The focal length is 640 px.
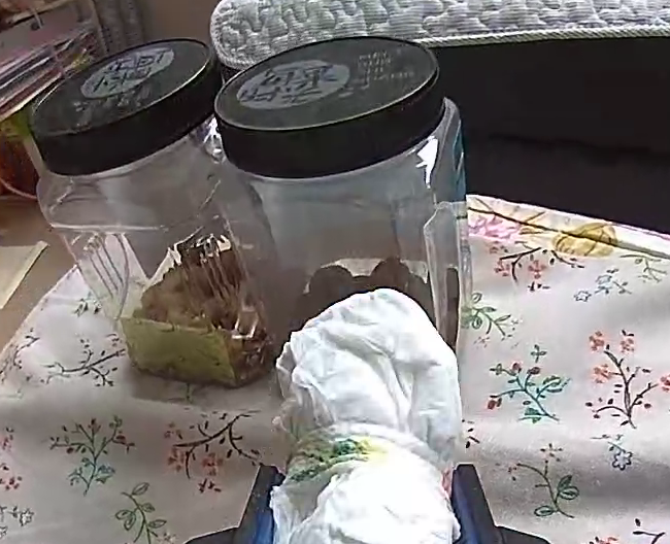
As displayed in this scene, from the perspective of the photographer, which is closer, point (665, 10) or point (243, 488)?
point (243, 488)

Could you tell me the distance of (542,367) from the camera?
0.30 metres

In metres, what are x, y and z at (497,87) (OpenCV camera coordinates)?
(0.129, -0.152, 0.490)

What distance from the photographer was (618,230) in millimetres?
366

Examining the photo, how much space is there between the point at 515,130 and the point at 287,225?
0.33 metres

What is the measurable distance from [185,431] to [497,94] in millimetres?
360

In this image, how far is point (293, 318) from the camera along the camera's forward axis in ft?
0.95

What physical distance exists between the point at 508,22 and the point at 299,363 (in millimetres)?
428

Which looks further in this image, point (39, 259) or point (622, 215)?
point (39, 259)

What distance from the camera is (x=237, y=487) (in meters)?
0.28

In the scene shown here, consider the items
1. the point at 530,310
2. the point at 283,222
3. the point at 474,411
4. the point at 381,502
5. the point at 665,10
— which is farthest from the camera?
the point at 665,10

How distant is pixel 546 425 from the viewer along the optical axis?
278 millimetres

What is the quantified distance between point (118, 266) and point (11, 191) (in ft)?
3.48

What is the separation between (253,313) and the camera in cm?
32.7

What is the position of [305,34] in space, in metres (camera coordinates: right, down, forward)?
(-0.027, -0.208, 0.530)

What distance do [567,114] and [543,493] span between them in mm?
338

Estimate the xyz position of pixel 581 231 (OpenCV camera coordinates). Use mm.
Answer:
(151, -27, 370)

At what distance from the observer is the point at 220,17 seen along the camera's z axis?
0.58m

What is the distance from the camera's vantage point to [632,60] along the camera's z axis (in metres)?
0.43

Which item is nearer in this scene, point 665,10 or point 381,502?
point 381,502

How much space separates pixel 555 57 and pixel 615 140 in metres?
0.09

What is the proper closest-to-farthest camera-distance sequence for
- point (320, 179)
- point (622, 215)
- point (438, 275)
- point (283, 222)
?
point (320, 179) < point (283, 222) < point (438, 275) < point (622, 215)

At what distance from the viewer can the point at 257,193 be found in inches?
9.55
